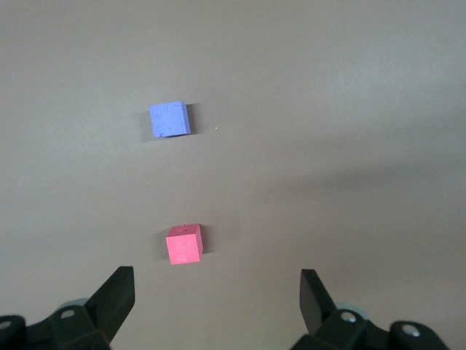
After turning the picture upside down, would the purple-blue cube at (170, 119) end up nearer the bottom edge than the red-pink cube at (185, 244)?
yes

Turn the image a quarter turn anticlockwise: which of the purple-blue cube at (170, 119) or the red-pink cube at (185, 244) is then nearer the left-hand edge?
the purple-blue cube

